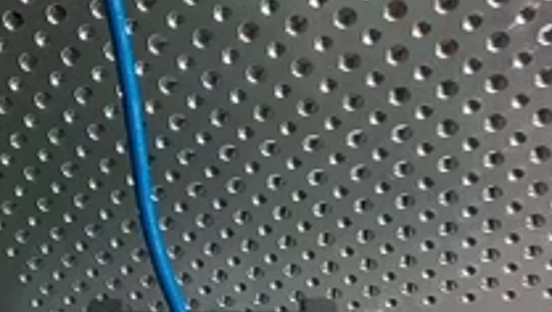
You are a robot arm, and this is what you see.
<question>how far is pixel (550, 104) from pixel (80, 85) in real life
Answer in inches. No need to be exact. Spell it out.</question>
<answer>eight inches</answer>
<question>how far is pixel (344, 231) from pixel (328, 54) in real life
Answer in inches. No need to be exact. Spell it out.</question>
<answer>four inches</answer>
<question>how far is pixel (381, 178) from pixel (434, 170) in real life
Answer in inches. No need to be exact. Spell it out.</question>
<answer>one inch</answer>
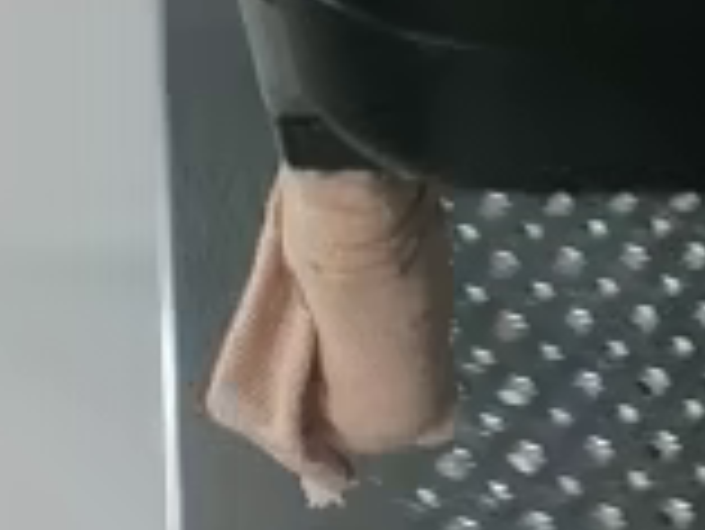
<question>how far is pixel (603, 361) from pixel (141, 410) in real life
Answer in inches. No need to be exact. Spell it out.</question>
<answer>five inches</answer>
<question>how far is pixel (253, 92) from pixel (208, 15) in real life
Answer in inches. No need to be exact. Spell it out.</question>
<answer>one inch</answer>
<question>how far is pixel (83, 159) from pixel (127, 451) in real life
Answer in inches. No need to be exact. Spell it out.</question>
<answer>four inches</answer>
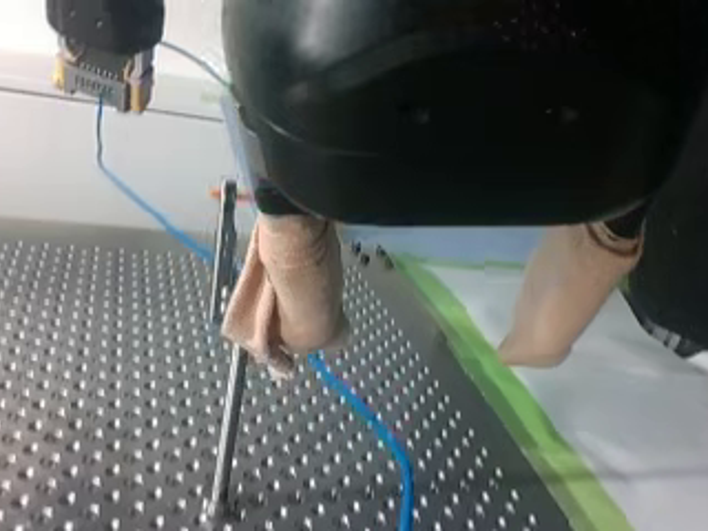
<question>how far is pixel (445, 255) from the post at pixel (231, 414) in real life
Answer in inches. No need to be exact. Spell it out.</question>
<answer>twenty-one inches</answer>
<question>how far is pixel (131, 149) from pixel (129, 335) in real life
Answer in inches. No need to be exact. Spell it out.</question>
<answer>twenty-seven inches</answer>
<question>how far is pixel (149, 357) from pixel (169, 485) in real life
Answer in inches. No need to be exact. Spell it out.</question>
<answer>five inches</answer>
